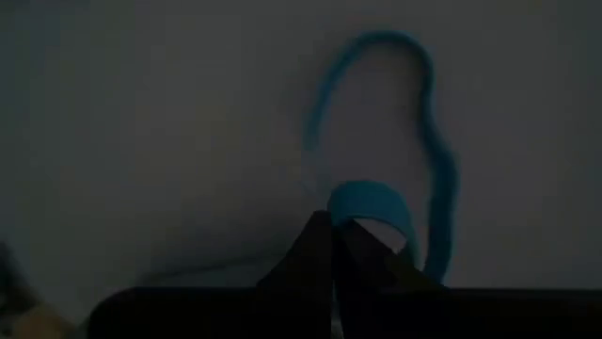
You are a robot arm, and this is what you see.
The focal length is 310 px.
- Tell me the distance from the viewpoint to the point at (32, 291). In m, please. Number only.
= 0.240
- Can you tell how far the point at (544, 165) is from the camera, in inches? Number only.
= 6.7
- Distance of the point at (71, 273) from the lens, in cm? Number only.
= 23.1
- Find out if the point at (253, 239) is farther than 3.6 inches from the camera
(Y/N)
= Y
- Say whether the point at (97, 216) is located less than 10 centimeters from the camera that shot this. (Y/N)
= N
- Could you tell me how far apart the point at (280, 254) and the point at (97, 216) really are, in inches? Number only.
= 5.2
